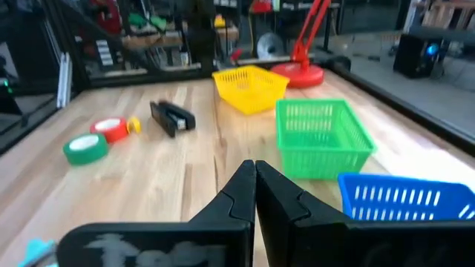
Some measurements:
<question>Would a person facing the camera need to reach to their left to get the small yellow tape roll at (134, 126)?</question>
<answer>no</answer>
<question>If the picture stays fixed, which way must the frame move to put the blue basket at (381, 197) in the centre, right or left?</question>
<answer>right</answer>
